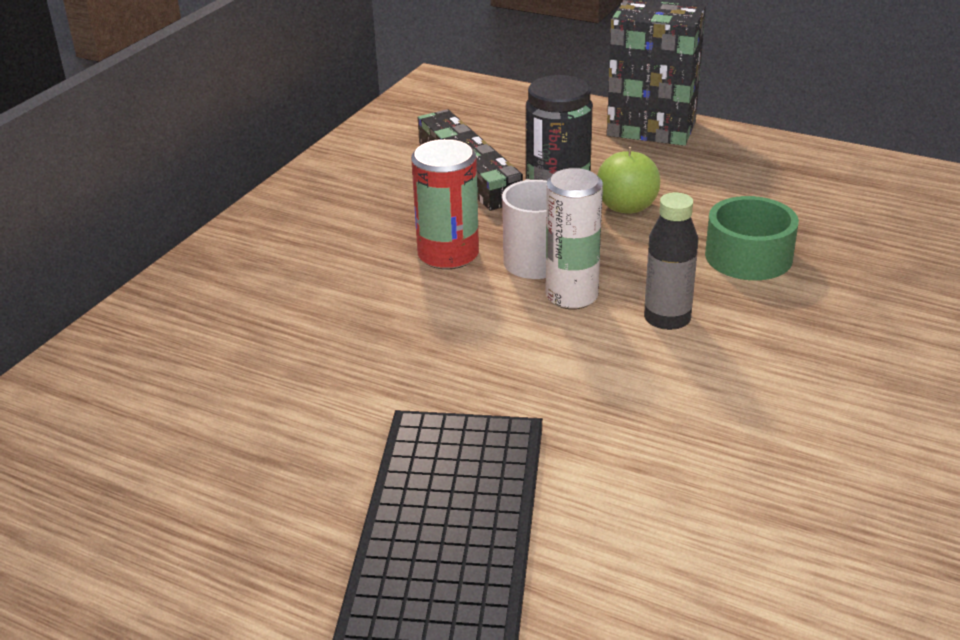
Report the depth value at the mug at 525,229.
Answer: about 1.20m
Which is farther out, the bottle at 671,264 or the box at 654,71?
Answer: the box
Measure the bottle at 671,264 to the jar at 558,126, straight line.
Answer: about 0.22m
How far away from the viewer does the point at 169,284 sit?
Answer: about 1.24m
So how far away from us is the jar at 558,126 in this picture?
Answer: about 1.25m
